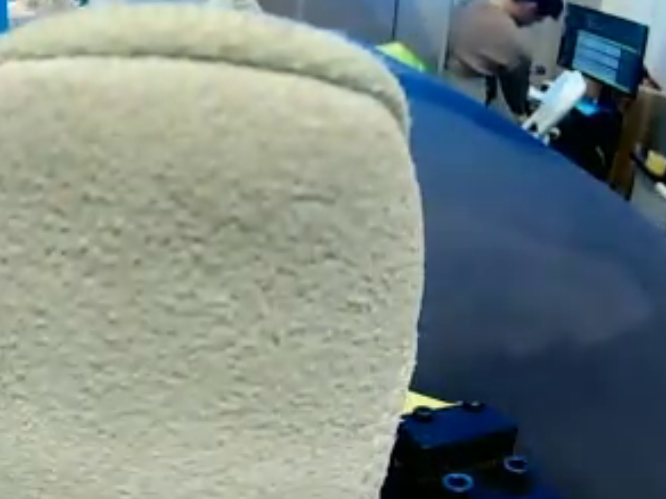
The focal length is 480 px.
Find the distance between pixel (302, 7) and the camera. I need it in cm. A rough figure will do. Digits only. 205
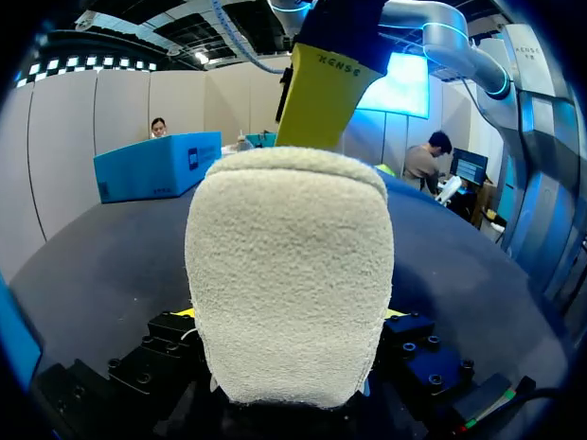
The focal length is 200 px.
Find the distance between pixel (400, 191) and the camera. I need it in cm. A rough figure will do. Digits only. 49
